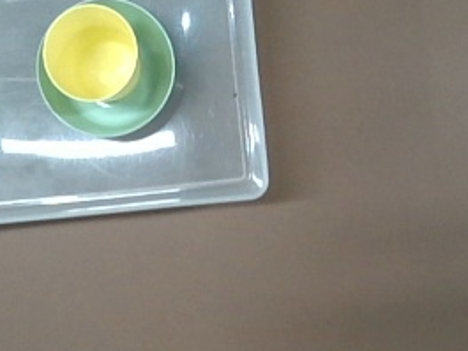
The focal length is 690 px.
- the cup depth (from camera): 55.2 centimetres
- width of the cup: 7.5 centimetres
